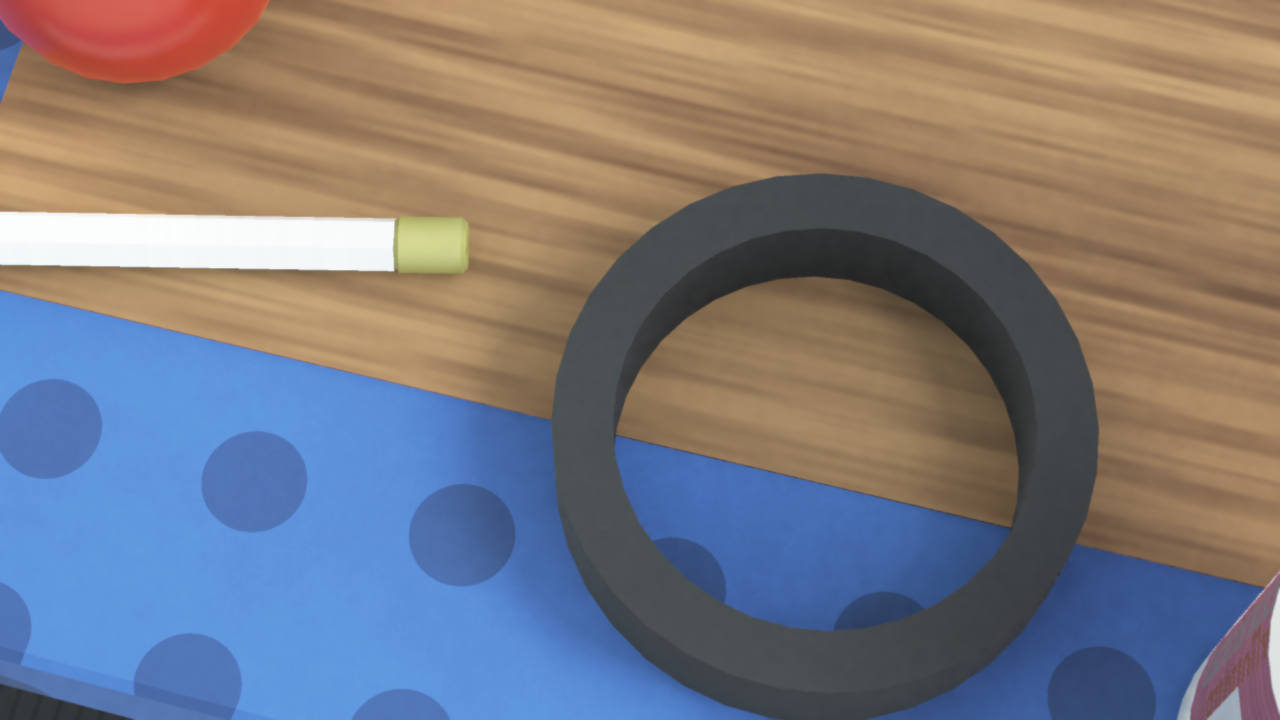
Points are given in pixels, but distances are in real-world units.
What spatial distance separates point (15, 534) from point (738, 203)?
14.7 centimetres

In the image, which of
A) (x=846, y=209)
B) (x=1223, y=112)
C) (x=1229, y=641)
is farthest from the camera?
(x=1223, y=112)

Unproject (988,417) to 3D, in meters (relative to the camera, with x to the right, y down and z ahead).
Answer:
(0.066, 0.011, 0.511)

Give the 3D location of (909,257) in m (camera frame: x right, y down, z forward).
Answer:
(0.050, -0.019, 0.501)

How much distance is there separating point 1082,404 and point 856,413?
46 mm

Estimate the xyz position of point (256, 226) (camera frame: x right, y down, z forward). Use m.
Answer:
(-0.072, -0.025, 0.513)

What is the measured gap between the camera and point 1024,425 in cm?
49.9

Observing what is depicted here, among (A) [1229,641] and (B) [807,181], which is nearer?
(A) [1229,641]

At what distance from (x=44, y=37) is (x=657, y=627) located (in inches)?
6.21

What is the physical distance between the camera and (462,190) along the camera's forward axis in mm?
526

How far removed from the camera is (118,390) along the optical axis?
1.682 ft

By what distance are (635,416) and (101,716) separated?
916mm

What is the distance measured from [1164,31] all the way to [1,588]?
0.25 meters

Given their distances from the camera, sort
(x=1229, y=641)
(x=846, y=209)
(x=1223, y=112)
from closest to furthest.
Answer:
1. (x=1229, y=641)
2. (x=846, y=209)
3. (x=1223, y=112)

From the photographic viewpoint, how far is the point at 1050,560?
0.48 metres

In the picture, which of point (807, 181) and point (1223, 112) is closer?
point (807, 181)

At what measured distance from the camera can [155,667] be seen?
0.49 metres

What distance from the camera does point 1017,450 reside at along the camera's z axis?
508mm

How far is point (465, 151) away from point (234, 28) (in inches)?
2.03

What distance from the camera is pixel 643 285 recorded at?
49.4 cm

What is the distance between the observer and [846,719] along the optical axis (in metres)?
0.49

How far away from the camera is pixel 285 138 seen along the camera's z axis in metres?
0.53
